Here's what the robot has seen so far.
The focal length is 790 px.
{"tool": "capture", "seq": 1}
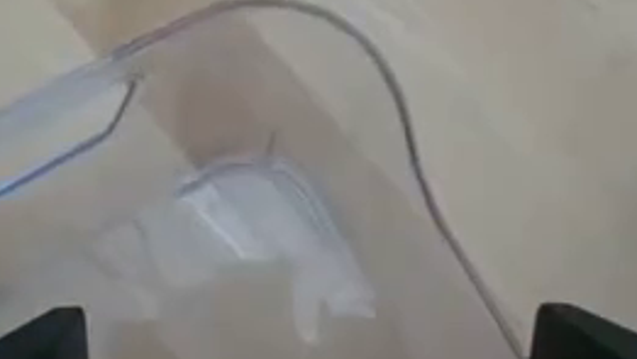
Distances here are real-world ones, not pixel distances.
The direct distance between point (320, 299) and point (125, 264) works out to 66 mm.
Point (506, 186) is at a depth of 274 mm.
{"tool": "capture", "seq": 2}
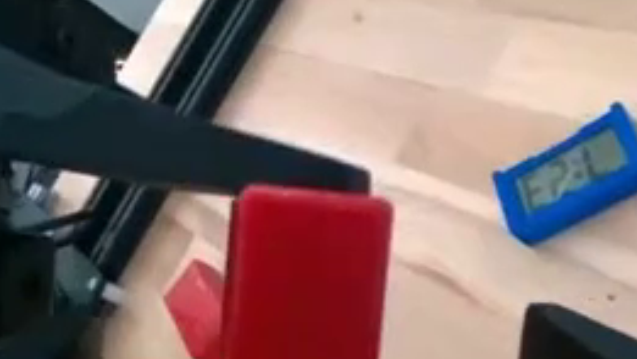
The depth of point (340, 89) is 498 mm.
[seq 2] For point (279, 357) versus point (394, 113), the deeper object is point (394, 113).
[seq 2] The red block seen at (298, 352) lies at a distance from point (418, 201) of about 332 mm.
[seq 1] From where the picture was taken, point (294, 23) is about 277 mm away.
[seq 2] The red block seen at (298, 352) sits 83 mm from the camera.
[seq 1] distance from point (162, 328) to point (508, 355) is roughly 114 mm
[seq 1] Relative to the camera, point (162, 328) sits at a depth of 256 mm.
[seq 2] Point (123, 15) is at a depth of 3086 mm.
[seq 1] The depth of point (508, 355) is 265 mm.
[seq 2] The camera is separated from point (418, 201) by 411 mm.
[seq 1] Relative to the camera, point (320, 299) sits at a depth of 262 mm.
